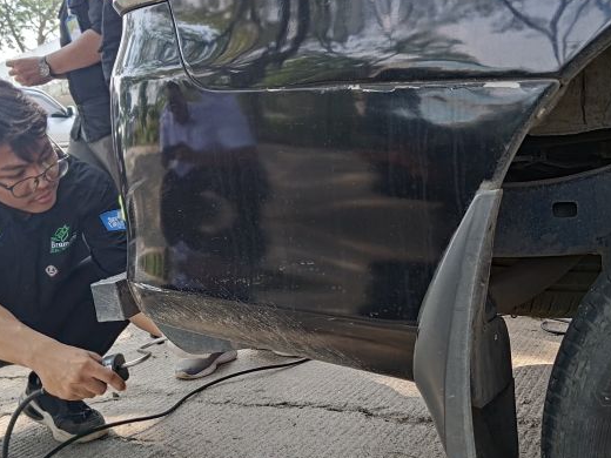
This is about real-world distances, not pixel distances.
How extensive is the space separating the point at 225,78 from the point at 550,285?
688mm

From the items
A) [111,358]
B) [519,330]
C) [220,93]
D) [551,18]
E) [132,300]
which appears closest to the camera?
[551,18]

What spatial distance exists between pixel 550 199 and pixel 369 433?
98 centimetres

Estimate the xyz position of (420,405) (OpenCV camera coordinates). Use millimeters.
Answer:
(323, 500, 1989)

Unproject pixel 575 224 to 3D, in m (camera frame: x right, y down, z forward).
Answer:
(0.39, -0.01, 1.04)

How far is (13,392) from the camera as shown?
238 cm

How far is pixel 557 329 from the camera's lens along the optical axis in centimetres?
250

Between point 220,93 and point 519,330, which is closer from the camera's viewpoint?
point 220,93

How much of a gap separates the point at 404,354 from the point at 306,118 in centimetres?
37

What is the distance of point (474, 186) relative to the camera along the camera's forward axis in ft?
3.02

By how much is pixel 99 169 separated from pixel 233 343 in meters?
1.06

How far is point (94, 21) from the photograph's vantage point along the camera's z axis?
2.15 m

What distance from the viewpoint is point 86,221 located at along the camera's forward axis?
200cm

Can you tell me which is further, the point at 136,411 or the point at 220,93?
the point at 136,411

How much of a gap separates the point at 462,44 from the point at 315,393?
144 cm

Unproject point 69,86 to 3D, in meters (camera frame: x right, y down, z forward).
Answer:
(-0.81, -0.49, 2.39)

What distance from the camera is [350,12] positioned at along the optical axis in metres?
0.96

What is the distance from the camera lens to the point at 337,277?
40.3 inches

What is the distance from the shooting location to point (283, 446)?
5.89ft

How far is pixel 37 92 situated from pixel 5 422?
8308 millimetres

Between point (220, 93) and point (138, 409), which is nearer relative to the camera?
point (220, 93)

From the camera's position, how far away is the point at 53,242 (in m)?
1.96

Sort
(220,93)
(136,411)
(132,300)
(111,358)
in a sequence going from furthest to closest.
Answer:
(136,411) > (111,358) > (132,300) > (220,93)
